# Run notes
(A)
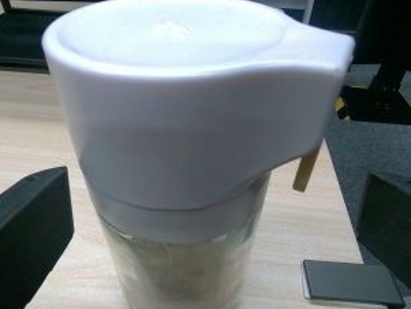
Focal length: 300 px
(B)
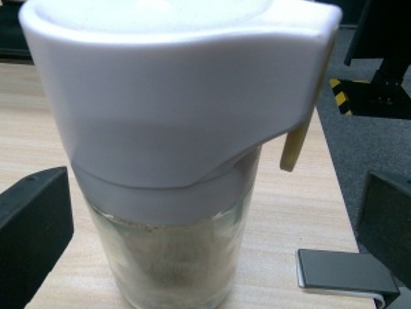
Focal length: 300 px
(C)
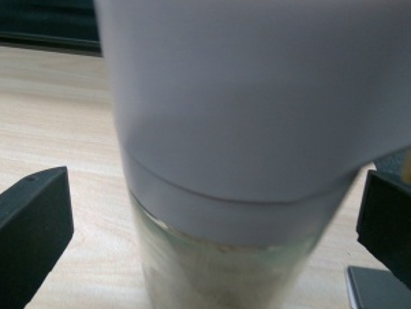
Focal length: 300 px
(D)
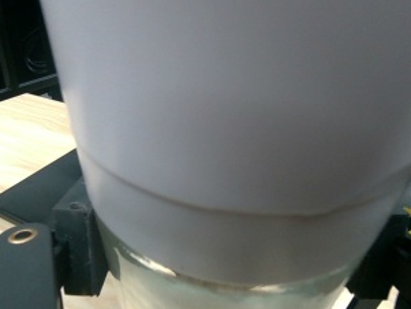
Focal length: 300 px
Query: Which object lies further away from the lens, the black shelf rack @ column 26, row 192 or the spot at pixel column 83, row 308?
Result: The black shelf rack @ column 26, row 192
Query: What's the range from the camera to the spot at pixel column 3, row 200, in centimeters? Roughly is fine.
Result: 32 centimeters
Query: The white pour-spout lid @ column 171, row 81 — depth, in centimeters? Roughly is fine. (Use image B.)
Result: 5 centimeters
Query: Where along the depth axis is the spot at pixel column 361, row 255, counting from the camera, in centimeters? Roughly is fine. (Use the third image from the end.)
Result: 15 centimeters
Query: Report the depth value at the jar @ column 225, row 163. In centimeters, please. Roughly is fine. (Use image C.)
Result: 4 centimeters
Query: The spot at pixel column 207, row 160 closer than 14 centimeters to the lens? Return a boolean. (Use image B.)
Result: True
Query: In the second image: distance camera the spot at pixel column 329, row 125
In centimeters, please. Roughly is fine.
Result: 126 centimeters
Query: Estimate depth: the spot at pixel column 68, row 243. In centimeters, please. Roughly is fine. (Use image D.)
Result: 7 centimeters
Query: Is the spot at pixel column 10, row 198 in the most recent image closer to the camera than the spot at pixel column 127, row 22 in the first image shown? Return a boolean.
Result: False
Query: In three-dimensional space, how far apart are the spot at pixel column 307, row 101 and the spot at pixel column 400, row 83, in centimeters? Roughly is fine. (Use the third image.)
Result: 1 centimeter
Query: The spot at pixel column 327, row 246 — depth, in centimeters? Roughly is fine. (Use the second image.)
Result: 16 centimeters
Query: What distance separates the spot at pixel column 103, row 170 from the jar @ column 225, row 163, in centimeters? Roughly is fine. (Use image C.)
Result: 16 centimeters
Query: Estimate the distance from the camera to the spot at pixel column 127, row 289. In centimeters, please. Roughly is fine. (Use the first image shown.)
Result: 11 centimeters
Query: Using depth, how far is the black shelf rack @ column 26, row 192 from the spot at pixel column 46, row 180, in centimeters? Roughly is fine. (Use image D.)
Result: 3 centimeters
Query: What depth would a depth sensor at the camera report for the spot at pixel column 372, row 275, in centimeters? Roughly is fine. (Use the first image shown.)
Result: 15 centimeters
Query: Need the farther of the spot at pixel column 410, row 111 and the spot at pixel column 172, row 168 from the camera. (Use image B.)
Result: The spot at pixel column 410, row 111
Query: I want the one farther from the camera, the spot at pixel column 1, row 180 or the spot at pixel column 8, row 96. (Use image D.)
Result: The spot at pixel column 1, row 180
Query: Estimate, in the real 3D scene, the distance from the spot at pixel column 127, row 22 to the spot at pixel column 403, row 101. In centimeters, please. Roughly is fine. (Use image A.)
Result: 160 centimeters
